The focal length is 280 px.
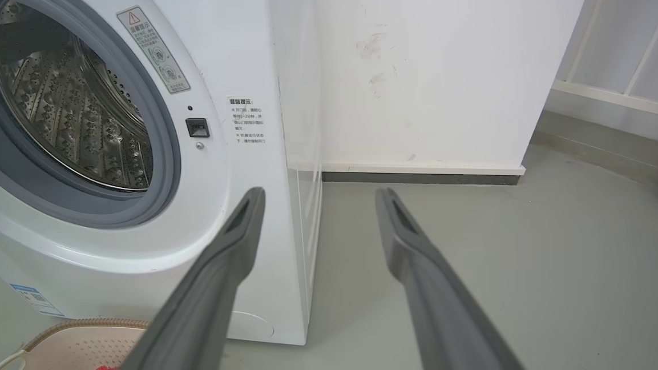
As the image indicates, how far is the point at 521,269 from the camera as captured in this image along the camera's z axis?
730mm

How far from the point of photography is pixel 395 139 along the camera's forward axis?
3.090 ft

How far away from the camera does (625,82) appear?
111.1 cm

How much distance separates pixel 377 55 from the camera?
79.6 cm

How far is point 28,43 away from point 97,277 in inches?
16.65

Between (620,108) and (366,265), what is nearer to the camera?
(366,265)

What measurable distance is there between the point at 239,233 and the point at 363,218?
2.693 ft

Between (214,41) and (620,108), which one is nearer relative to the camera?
(214,41)

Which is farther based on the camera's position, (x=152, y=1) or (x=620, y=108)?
(x=620, y=108)

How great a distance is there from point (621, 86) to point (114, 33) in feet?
5.434

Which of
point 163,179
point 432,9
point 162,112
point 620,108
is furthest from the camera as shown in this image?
point 620,108

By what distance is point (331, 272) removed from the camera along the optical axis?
0.733 metres

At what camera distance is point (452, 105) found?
861 mm

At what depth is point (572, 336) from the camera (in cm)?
59.2

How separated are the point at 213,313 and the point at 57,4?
1.139 feet

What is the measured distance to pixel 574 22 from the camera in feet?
2.301

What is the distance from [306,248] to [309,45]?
1.167 feet

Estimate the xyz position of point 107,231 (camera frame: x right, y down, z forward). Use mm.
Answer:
(-349, 73, 423)

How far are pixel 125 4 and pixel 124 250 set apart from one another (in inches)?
14.78

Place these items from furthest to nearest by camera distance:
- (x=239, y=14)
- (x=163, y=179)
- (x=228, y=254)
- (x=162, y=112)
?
1. (x=163, y=179)
2. (x=162, y=112)
3. (x=239, y=14)
4. (x=228, y=254)

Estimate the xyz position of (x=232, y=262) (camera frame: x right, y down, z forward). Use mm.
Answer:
(-27, 22, 79)

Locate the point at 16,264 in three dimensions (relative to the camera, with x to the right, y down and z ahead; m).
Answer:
(-0.562, 0.145, 0.460)

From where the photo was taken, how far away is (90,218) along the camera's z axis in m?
0.409
